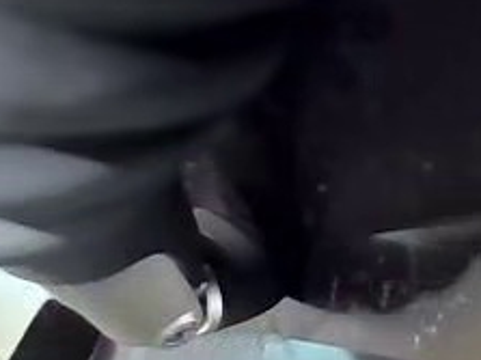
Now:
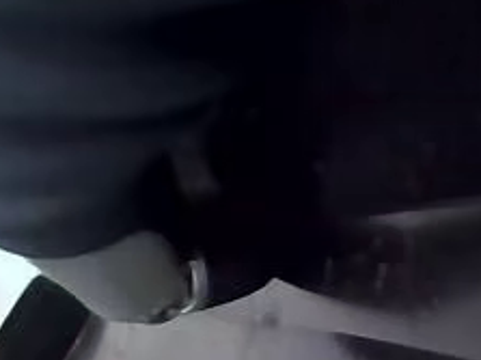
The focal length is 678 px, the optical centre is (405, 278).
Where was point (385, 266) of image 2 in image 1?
moved
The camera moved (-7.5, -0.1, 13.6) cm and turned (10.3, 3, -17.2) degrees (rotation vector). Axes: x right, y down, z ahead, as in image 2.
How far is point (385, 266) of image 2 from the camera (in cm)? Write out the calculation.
Same point in image 1: it moved, so can't triangulate
Depth by eye ≈ 11.9 cm
